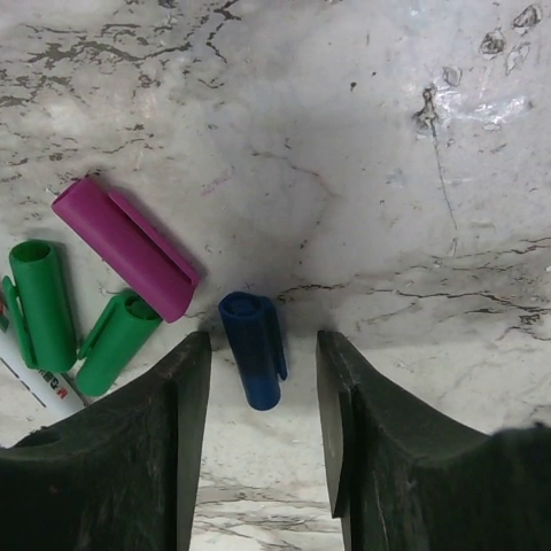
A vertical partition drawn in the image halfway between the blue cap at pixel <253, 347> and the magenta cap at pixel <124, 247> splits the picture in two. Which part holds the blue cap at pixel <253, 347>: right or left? right
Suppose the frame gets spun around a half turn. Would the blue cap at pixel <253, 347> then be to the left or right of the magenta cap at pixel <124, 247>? left
